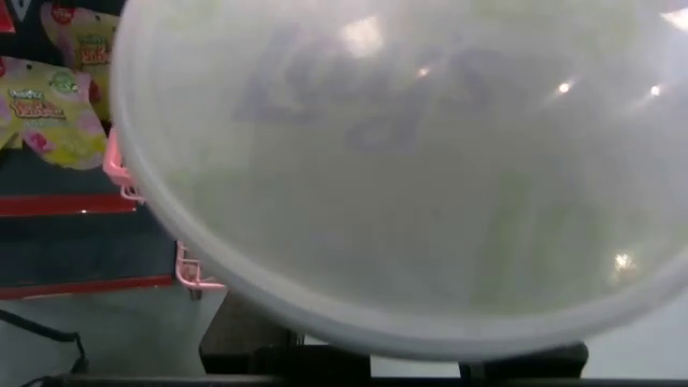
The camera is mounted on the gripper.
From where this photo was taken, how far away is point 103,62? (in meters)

0.659 meters

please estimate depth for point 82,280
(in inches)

37.4 inches

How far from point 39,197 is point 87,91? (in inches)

9.5 inches

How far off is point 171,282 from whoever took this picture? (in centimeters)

101.6 centimeters

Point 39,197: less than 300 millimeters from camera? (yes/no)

no

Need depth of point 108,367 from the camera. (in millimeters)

972 millimeters

